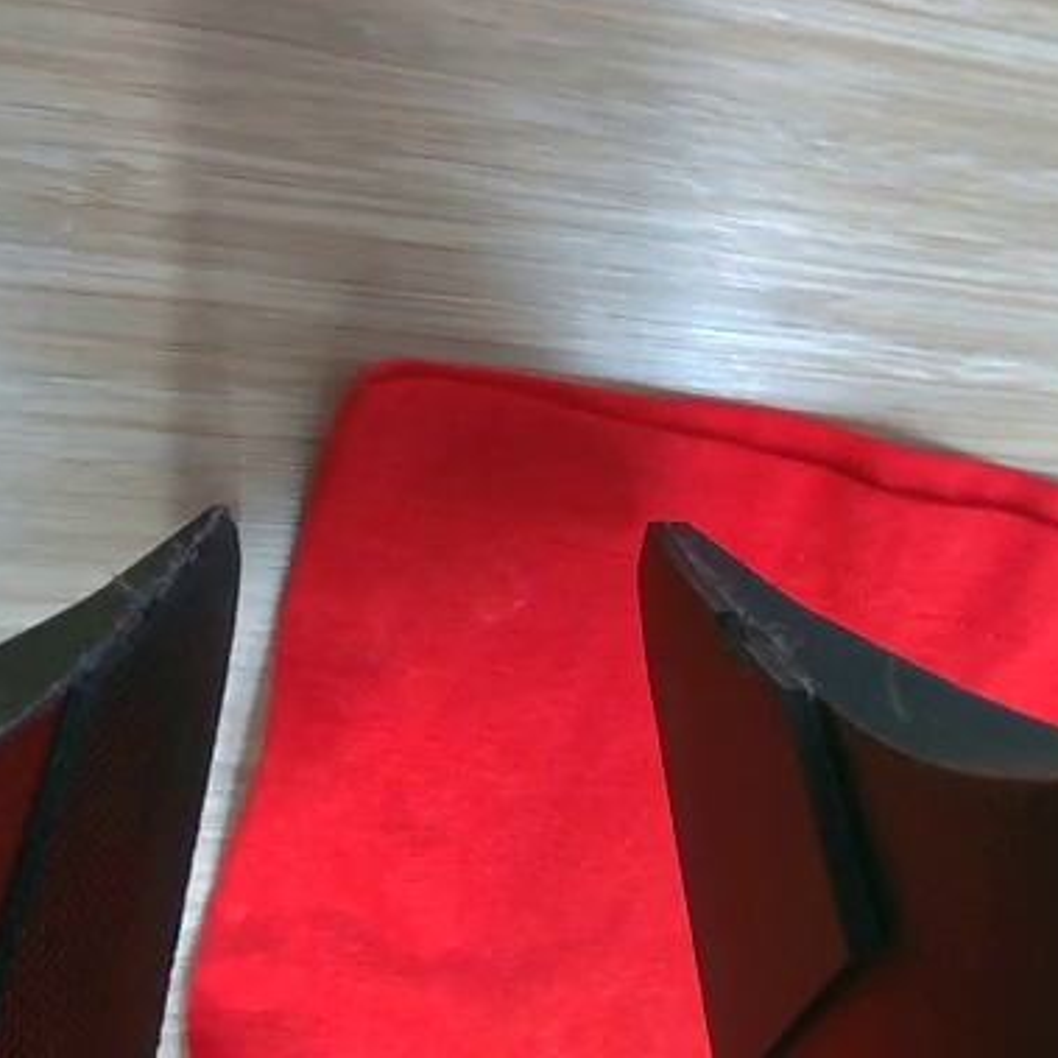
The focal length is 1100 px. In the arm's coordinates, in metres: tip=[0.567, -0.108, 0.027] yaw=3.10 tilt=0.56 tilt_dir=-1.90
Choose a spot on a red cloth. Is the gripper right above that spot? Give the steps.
Red cloth: pixel (453, 877)
Going straight down, the gripper lands at: (437, 505)
Offset right in the image ≈ 0.003 m
Offset up in the image ≈ -0.070 m
Image right, in the arm's axes = (cos(yaw), sin(yaw)) = (cos(3.10), sin(3.10)) = (-0.999, 0.042)
Image up, in the arm's axes = (-sin(yaw), cos(yaw)) = (-0.042, -0.999)
Move = offset right × image right + offset up × image up = 0.003 × (-0.999, 0.042) + (-0.070) × (-0.042, -0.999) = (0.000, 0.070) m
Goal = tip + move = (0.567, -0.108) + (0.000, 0.070) = (0.567, -0.038) m
Distance to move = √(0.000² + 0.070²) = 0.070 m
Lined up (within 0.02 m)? 0.070 ≥ 0.02, so no
